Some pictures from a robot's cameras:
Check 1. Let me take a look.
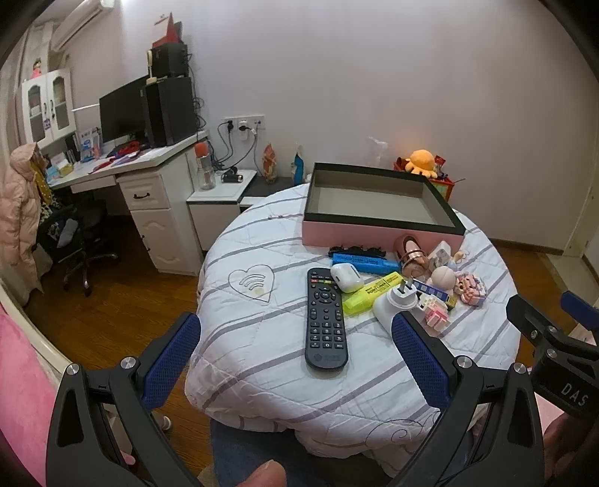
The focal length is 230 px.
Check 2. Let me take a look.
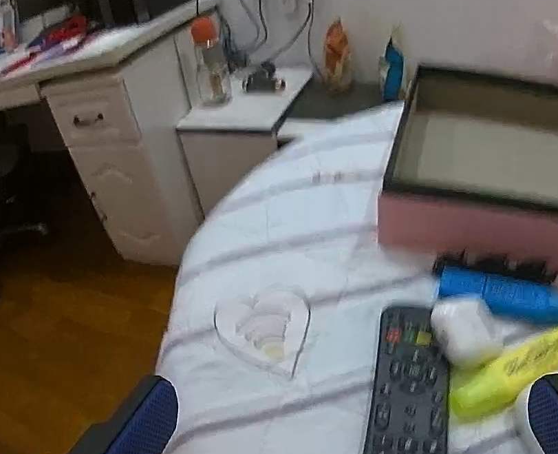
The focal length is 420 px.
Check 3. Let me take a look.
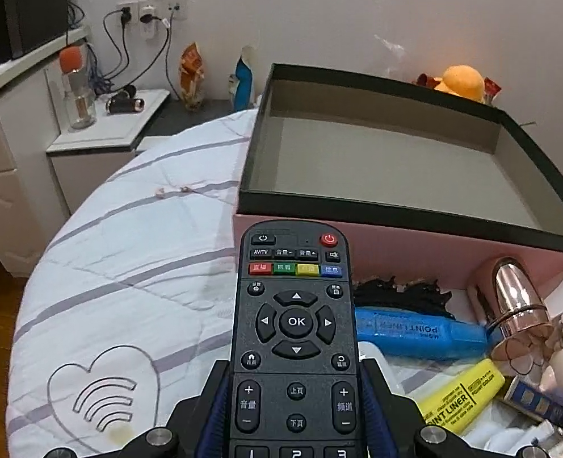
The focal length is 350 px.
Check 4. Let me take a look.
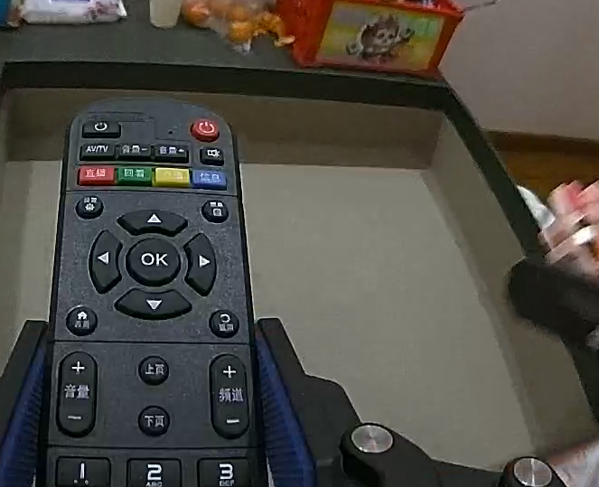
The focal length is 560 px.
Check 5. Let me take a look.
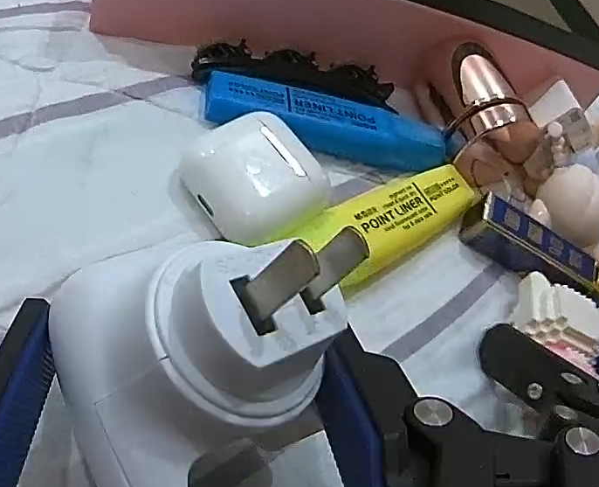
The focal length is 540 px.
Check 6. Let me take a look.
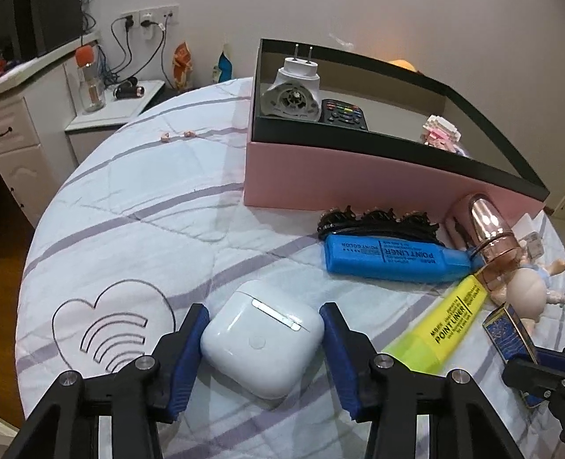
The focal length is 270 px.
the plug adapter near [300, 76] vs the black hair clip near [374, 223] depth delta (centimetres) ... 5.2
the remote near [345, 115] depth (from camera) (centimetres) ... 23.3
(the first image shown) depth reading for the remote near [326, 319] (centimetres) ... 25.0
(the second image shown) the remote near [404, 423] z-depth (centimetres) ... 19.3
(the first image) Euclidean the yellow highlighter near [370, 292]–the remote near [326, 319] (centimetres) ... 7.2
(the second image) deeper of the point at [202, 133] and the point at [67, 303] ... point at [67, 303]
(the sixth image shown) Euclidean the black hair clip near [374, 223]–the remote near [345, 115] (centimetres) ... 12.5
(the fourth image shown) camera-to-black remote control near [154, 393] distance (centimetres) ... 9.9
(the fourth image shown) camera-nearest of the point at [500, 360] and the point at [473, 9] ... point at [500, 360]
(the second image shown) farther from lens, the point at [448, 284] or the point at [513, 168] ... point at [513, 168]
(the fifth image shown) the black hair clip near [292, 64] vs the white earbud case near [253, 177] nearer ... white earbud case
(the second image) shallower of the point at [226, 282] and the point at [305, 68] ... point at [226, 282]
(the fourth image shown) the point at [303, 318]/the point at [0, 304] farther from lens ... point at [303, 318]
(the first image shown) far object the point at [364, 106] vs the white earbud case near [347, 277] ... point at [364, 106]
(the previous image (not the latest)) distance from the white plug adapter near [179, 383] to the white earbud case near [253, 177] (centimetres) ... 9.1
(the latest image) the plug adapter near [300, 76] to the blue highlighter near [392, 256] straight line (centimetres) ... 17.1
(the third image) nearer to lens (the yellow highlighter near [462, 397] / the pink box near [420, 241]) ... yellow highlighter
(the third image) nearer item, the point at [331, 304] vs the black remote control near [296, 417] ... black remote control near [296, 417]
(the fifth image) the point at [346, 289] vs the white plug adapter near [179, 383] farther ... point at [346, 289]
